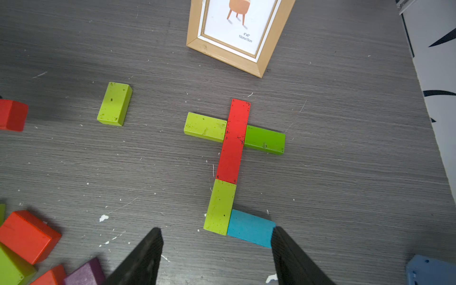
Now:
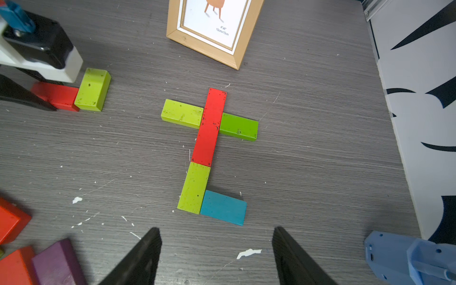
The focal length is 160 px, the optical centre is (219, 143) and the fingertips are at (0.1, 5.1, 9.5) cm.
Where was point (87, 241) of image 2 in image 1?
[114, 260]
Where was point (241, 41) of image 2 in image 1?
[266, 48]
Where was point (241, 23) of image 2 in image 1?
[267, 29]
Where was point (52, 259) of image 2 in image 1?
[83, 280]
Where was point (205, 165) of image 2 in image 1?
[231, 182]
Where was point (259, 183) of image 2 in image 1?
[287, 201]
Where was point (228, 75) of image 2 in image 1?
[250, 83]
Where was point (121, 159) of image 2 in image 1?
[144, 175]
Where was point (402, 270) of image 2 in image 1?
out of view
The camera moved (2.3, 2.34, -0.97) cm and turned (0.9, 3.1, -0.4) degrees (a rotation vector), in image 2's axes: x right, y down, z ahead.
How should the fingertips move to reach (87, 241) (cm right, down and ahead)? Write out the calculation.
Same point in image 1: (114, 260)
Lens distortion: small
Without the rotation = (114, 260) rotated by (-0.9, -3.1, 0.4) degrees = (99, 268)
Disparity in y = 268 − 241 = 27 px
Pixels from centre = 268 − 143 = 125 px
Depth = (focal length × move down − pixels from centre × move ahead) ÷ disparity = (160 × 2.34 − 125 × (-0.97)) ÷ 27 = (374.4 − (-121.25)) ÷ 27 = 495.65 ÷ 27 = 18.4 cm
Right of the camera ≈ -15.3 cm
Down from the camera ≈ 10.5 cm
From the fingertips = (right, down, depth) − fingertips = (-15.3, 10.5, 18.4) − (0.1, 5.1, 9.5) = (-15.4, 5.4, 8.9) cm
Is that point where the fingertips would close? no
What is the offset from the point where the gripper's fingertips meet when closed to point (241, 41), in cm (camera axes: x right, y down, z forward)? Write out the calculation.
Same point in image 1: (266, 48)
Lens distortion: small
Without the rotation = (266, 48) rotated by (-0.9, -3.1, 0.4) degrees = (257, 53)
Disparity in x = 257 − 241 = 16 px
Pixels from centre = 257 − 219 = 38 px
Depth = (focal length × move right − pixels from centre × move ahead) ÷ disparity = (160 × 2.3 − 38 × (-0.97)) ÷ 16 = (368 − (-36.86)) ÷ 16 = 404.86 ÷ 16 = 25.3 cm
Right of the camera ≈ 3.6 cm
Down from the camera ≈ -15.1 cm
From the fingertips = (right, down, depth) − fingertips = (3.6, -15.1, 25.3) − (0.1, 5.1, 9.5) = (3.5, -20.2, 15.8) cm
Is that point where the fingertips would close? no
